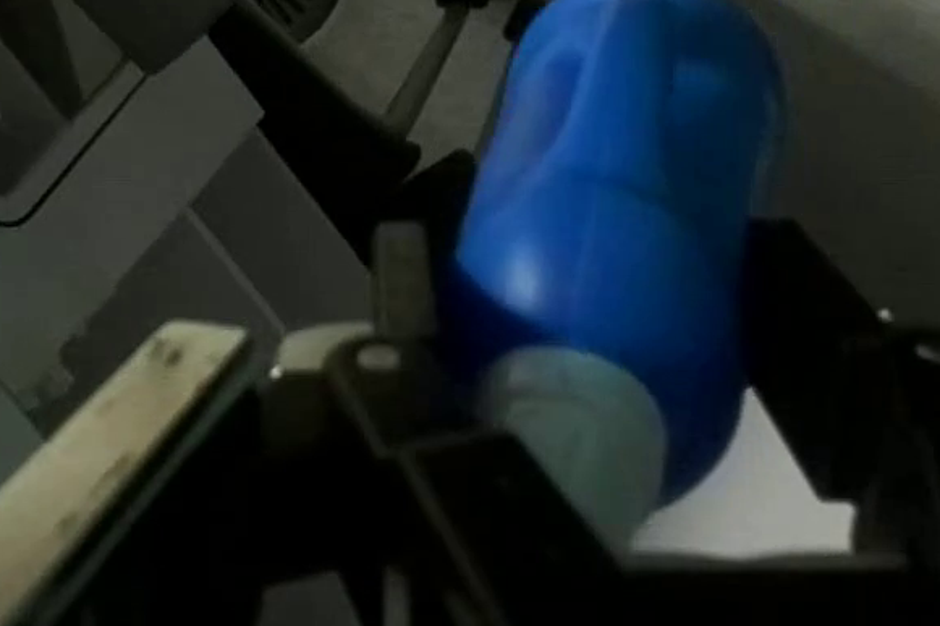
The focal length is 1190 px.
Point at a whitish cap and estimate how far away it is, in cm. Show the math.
Pixel: (576, 418)
Endpoints: (513, 354), (659, 499)
Span in the image = √((659 - 513)² + (499 - 354)²) = 206 px
Real span ≈ 2.3 cm
Distance = focal length · real span / span in the image = 1190 · 2.3 / 206 = 13.3 cm
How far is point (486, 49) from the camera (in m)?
1.160
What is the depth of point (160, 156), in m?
0.551
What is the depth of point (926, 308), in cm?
117.3
